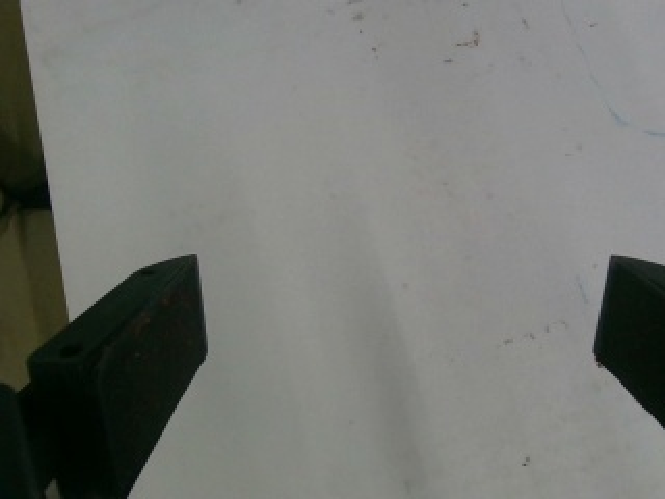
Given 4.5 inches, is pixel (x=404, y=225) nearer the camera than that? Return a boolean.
False
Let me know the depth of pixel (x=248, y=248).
Roughly 9.2 inches.
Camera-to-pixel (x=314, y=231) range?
Roughly 9.2 inches.
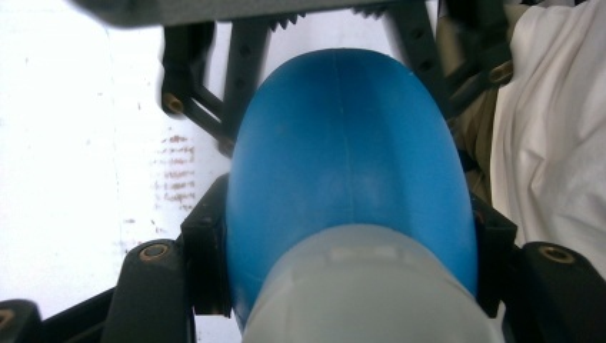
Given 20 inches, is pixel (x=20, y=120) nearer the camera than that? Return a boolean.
True
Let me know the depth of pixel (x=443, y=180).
Roughly 2.9 inches.
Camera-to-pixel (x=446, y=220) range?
Roughly 2.8 inches.
